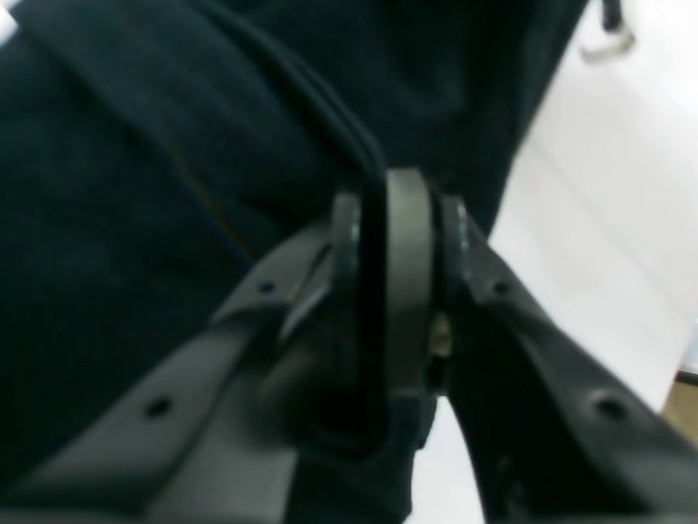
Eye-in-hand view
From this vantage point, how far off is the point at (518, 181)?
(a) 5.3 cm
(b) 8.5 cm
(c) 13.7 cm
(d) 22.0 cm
(d)
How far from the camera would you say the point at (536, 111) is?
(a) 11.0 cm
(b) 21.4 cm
(b)
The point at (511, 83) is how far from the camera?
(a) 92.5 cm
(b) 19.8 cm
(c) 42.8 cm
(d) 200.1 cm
(b)
